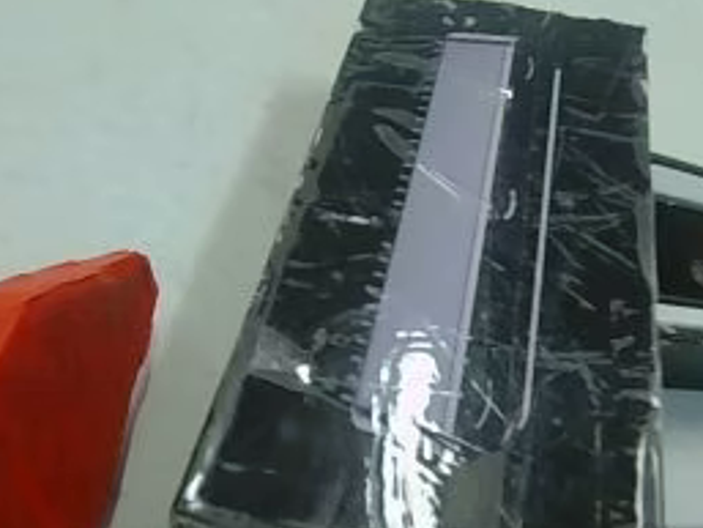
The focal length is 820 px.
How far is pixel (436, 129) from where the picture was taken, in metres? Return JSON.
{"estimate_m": 0.140}
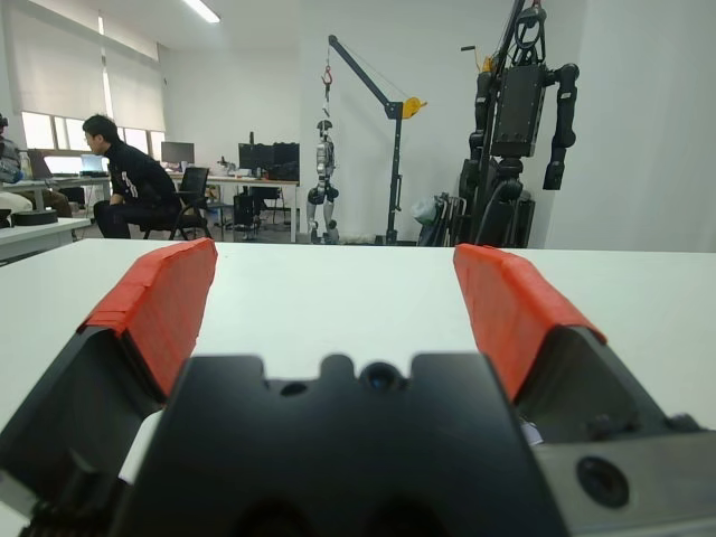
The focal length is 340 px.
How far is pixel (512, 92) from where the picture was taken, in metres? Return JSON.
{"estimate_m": 1.558}
